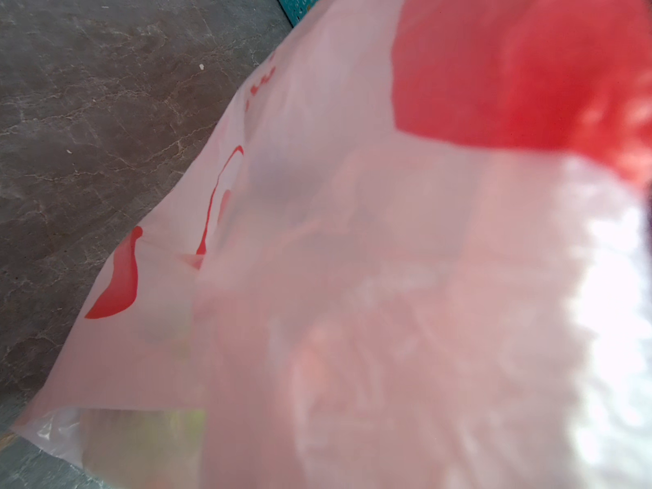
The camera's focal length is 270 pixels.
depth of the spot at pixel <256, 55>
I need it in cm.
36.1
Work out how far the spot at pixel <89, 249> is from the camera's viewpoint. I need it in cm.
19.9
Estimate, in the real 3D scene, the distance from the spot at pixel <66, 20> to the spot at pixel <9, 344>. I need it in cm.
26.7
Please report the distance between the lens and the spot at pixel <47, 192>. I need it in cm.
19.1
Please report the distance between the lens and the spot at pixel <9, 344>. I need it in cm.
16.0
